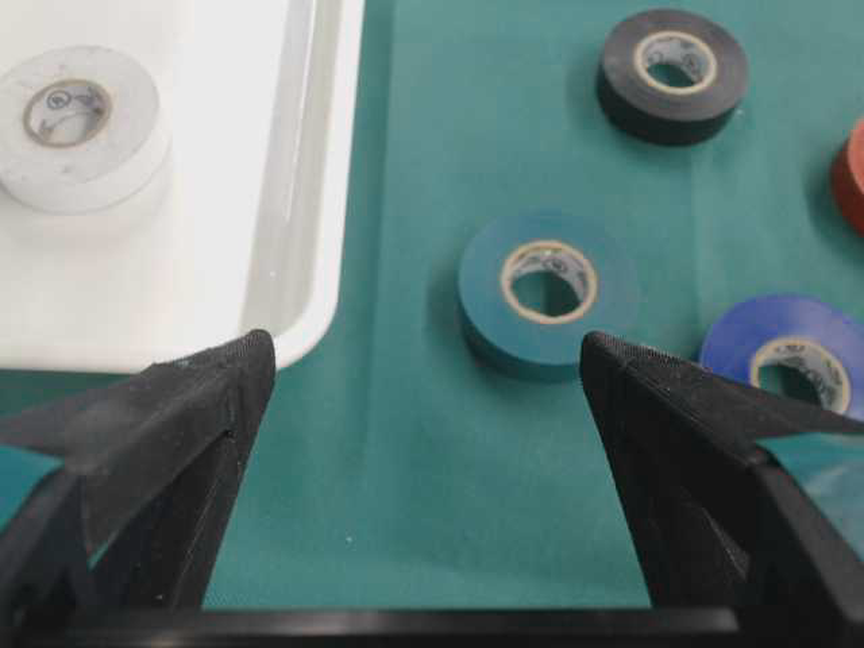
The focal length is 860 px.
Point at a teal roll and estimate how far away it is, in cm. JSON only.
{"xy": [527, 343], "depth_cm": 32.1}
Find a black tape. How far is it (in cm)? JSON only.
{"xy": [662, 114], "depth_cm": 37.3}
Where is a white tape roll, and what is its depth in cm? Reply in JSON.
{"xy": [85, 138], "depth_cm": 35.5}
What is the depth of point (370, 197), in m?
0.37
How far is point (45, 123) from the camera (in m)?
0.37
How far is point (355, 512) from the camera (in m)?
0.31
